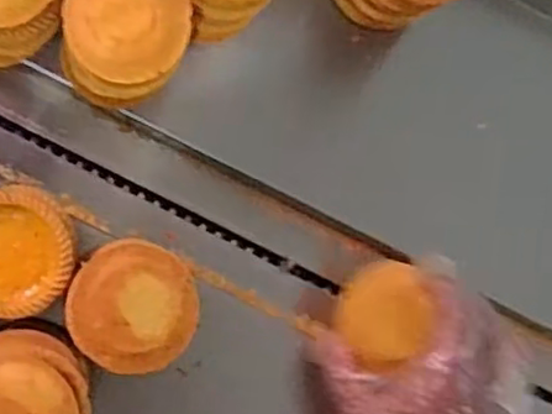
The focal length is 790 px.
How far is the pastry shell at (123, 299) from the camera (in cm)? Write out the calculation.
Edge pixels: (131, 237), (131, 376)
True size ~ 7.9 cm
Apparent size = 376 - 237 = 139 px
Distance = focal length * true size / apparent size = 790 * 7.9 / 139 = 44.9 cm
